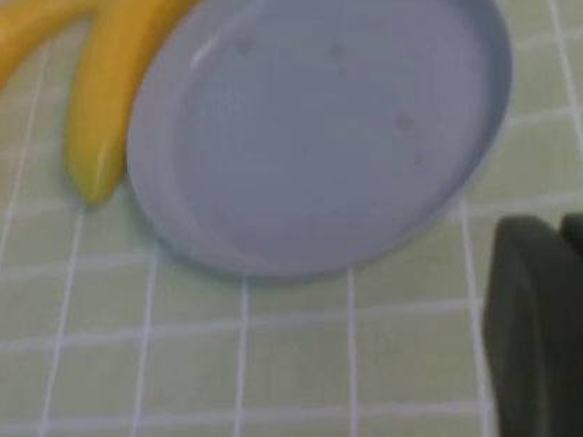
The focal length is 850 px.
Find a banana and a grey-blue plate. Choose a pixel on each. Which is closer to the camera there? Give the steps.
Banana: at (135, 20), depth ~ 46.3 cm
Grey-blue plate: at (323, 103), depth ~ 40.8 cm
Compare the depths: 40.8 < 46.3
Closer: grey-blue plate
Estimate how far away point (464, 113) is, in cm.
37.0
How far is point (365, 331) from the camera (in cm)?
33.7
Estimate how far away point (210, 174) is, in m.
0.412
